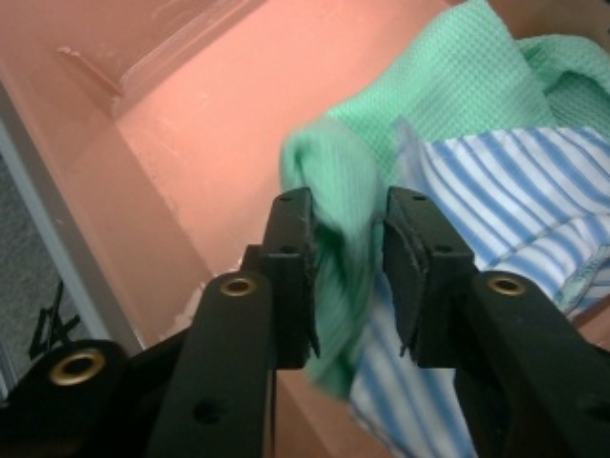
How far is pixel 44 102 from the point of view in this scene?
0.166 meters

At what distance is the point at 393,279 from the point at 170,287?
0.087m

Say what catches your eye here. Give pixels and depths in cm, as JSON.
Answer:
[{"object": "green cloth", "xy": [479, 86], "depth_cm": 15.7}]

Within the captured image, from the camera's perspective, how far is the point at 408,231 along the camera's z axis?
0.090 metres

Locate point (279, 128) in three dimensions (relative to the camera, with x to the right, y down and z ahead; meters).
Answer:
(-0.013, -0.050, 0.207)

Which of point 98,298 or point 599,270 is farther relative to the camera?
point 599,270

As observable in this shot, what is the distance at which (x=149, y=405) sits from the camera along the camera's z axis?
6.6 cm

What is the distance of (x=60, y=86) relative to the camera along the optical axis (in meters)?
0.191

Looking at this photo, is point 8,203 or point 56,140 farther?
point 8,203

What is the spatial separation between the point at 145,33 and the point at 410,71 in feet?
0.489

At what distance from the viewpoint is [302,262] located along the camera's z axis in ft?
0.264

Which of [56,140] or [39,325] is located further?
[39,325]

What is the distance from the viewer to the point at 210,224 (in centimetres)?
20.1

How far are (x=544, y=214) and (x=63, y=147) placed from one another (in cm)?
17.4

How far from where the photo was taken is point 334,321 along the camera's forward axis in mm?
108

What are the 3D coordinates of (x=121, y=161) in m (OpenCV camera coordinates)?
(-0.086, -0.032, 0.196)

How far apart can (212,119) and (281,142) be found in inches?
1.60

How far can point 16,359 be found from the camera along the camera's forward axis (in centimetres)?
95.2
